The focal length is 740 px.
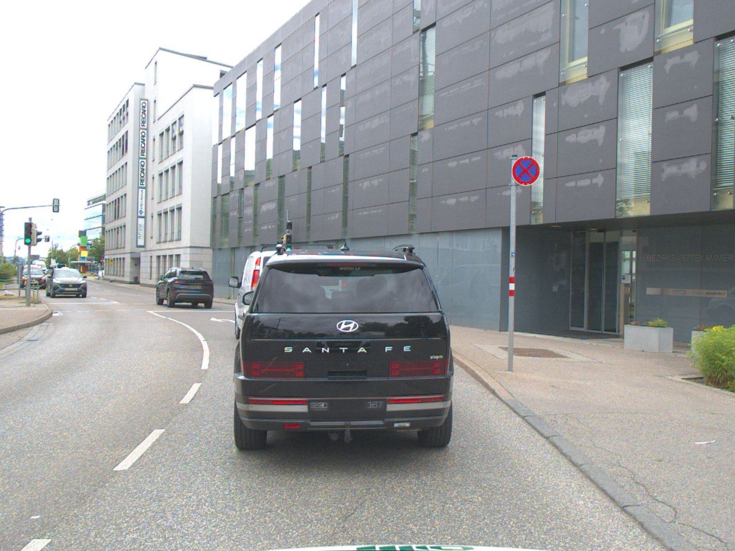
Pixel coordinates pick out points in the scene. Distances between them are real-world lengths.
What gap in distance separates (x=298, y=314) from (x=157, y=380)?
5677mm

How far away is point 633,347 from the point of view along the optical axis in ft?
53.2

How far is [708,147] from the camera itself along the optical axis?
14.4 metres

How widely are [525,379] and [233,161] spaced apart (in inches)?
1470

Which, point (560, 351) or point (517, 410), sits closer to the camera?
point (517, 410)

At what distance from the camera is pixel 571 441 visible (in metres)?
6.67

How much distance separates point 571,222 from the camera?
18.2m

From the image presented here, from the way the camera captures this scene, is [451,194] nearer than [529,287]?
No

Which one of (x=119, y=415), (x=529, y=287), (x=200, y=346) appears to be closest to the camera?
(x=119, y=415)

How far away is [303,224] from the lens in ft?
111

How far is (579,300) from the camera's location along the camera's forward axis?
2166 centimetres

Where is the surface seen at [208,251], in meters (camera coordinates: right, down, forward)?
(-11.82, -1.73, 55.33)

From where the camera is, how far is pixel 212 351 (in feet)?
47.8

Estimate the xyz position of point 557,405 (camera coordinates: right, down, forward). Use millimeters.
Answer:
(2173, 1414, 8444)

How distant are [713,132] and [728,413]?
7672mm

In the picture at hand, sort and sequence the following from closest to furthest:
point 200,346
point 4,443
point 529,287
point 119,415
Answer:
point 4,443
point 119,415
point 200,346
point 529,287

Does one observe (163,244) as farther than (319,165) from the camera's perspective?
Yes

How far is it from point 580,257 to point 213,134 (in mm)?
39307

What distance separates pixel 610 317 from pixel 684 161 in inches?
321

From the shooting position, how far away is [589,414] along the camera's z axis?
795 cm

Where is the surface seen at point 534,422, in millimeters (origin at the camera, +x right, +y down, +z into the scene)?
(1722, 1442, 7608)

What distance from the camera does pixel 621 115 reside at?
54.1ft

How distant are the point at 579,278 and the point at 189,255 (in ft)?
127
